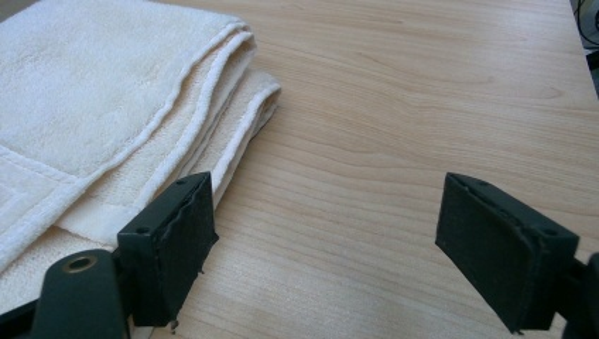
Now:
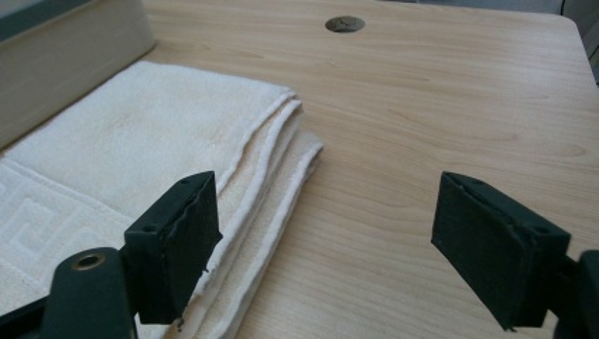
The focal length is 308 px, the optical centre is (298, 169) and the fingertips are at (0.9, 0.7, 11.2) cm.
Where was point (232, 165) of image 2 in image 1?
[167, 103]
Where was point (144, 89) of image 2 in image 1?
[66, 19]
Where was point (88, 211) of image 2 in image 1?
out of view
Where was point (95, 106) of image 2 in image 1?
[2, 37]
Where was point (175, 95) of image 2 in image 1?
[104, 25]
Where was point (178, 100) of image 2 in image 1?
[108, 32]
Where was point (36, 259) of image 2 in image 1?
out of view
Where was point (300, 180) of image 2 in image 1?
[250, 121]
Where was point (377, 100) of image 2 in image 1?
[345, 44]
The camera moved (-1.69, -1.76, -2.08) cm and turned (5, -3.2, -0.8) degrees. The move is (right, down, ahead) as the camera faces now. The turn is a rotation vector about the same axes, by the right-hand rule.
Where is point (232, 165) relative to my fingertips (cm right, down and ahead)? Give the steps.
Match in image 1: (167, 103)
Lens distortion: small
With the camera's turn undone = (167, 103) rotated by (-5, 3.2, 0.8) degrees = (189, 130)
Disparity in x = 189 - 232 = -43 px
Pixels from centre = 189 - 298 = -109 px
Depth = (focal length * move right - pixels from centre * move ahead) / disparity = (308 * (-1.69) - (-109) * (-2.08)) / (-43) = (-520.52 - 226.72) / (-43) = -747.24 / (-43) = 17.4 cm
Right of the camera = (x - centre x) * depth / focal length = (232 - 298) * 17.4 / 308 = -3.7 cm
Down from the camera = (y - centre y) * depth / focal length = (165 - 169) * 17.4 / 308 = -0.2 cm
Offset = (right, down, depth) - fingertips = (-3.7, -0.2, 17.4) - (0.9, 0.7, 11.2) = (-4.6, -0.9, 6.2) cm
Would the fingertips close on that exact spot? no
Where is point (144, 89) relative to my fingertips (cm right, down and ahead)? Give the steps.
Match in image 1: (66, 19)
Lens distortion: small
With the camera's turn undone = (66, 19) rotated by (-5, 3.2, 0.8) degrees = (101, 53)
Disparity in x = 101 - 144 = -43 px
Pixels from centre = 101 - 298 = -197 px
Depth = (focal length * move right - pixels from centre * move ahead) / disparity = (308 * (-1.69) - (-197) * (-2.08)) / (-43) = (-520.52 - 409.76) / (-43) = -930.28 / (-43) = 21.6 cm
Right of the camera = (x - centre x) * depth / focal length = (144 - 298) * 21.6 / 308 = -10.8 cm
Down from the camera = (y - centre y) * depth / focal length = (89 - 169) * 21.6 / 308 = -5.6 cm
Offset = (right, down, depth) - fingertips = (-10.8, -5.6, 21.6) - (0.9, 0.7, 11.2) = (-11.7, -6.3, 10.4) cm
Would the fingertips close on that exact spot? no
